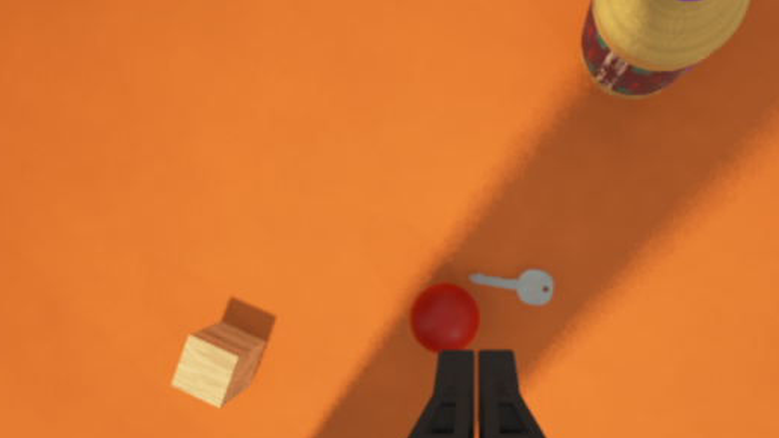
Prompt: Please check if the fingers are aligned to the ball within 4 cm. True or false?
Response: False

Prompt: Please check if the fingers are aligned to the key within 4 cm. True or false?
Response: False

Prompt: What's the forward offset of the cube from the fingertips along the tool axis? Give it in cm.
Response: 18.2 cm

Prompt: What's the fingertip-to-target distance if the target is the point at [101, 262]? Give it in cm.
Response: 35.6 cm

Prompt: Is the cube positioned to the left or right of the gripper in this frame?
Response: Left

